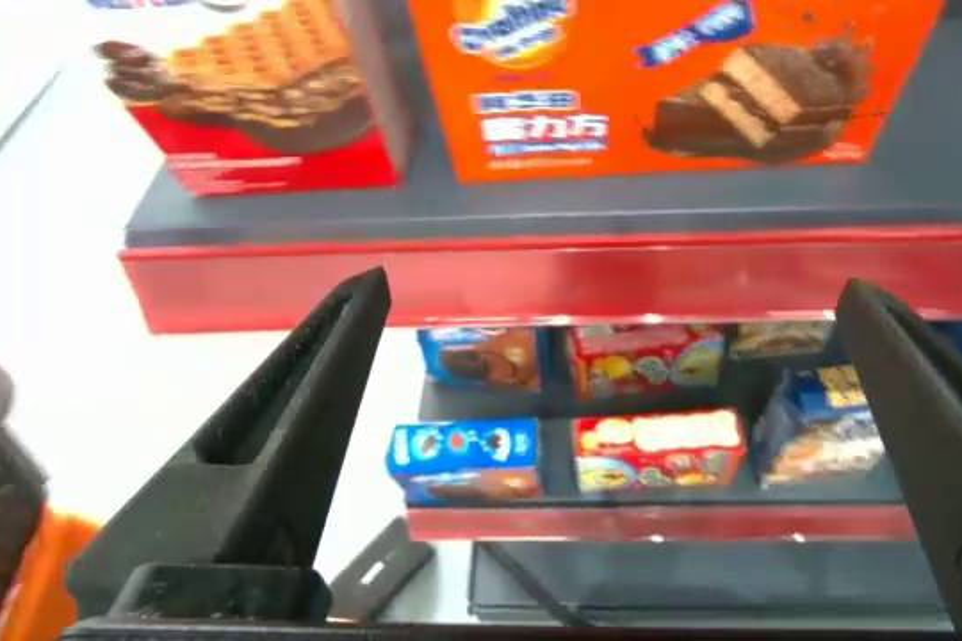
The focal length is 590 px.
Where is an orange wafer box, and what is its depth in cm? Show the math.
Location: (665, 81)
Endpoints: (432, 91), (898, 91)
Span in the image = 898 - 432 = 466 px
Real span ≈ 17.2 cm
Depth = focal length × real span / span in the image = 590 × 17.2 / 466 = 21.8 cm
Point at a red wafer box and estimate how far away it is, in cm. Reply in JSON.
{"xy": [246, 89], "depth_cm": 21.3}
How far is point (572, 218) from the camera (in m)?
0.236
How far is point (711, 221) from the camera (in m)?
0.234
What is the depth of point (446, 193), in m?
0.249
